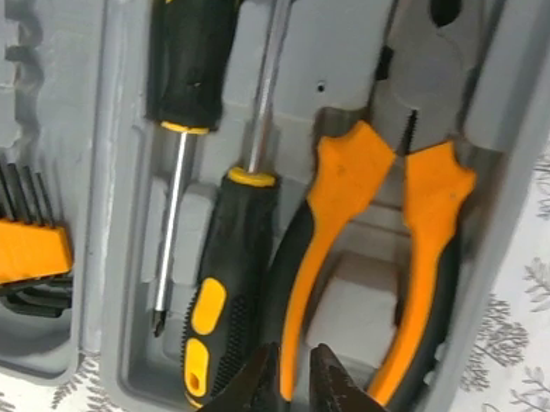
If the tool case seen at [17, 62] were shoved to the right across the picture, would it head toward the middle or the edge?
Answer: the middle
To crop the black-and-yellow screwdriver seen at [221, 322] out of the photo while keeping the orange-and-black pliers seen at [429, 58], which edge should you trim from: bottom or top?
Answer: bottom
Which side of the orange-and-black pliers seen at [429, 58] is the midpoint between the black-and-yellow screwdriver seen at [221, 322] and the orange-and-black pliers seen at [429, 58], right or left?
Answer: left
